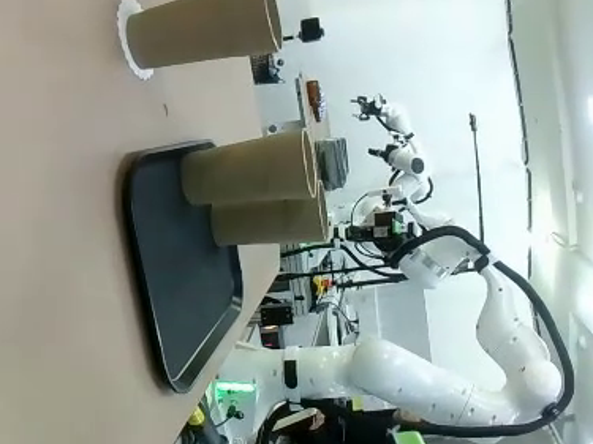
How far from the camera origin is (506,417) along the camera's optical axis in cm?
103.3

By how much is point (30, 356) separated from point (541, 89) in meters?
4.114

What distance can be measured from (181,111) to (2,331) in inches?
17.93

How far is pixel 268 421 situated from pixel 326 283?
5.418ft

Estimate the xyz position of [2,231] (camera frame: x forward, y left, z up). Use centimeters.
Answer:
(34.4, 19.3, -0.5)

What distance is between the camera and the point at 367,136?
3.681 m

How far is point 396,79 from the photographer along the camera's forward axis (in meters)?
3.572

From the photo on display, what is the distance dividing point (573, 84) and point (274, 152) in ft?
11.638

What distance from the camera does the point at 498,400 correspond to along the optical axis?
3.452 feet

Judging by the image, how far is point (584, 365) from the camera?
3679 millimetres

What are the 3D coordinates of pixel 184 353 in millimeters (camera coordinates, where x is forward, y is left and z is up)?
(628, 126, -148)

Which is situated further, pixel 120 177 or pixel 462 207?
pixel 462 207

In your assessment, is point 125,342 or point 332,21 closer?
point 125,342

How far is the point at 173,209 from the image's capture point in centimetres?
65.6

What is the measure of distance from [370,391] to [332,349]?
12.0 cm

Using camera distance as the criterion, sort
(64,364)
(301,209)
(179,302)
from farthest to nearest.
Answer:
(301,209)
(179,302)
(64,364)

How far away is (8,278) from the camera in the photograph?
1.131 feet

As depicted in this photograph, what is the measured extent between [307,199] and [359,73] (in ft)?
9.803

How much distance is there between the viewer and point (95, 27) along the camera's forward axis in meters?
0.510

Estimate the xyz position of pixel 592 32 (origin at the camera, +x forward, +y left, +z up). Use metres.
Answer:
(3.057, -1.816, 1.160)

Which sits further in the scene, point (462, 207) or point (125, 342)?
point (462, 207)

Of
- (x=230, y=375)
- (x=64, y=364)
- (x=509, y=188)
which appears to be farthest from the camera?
(x=509, y=188)

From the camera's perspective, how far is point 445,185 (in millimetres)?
3756
